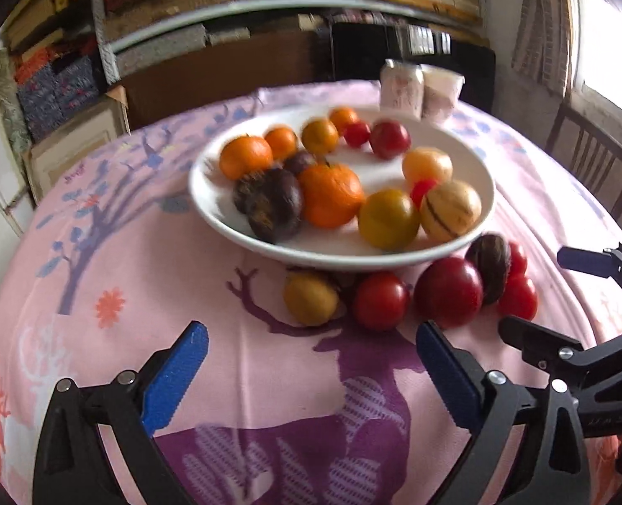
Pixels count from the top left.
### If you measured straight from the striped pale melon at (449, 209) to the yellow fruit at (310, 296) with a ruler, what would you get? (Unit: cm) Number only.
8.8

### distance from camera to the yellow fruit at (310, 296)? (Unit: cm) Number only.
12.2

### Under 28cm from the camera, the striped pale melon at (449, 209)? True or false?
true

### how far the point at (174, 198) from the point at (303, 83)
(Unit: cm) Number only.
94.0

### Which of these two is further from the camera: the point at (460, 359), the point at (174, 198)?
point at (174, 198)

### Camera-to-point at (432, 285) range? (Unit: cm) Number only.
11.6

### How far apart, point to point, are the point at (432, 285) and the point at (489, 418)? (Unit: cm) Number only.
7.7

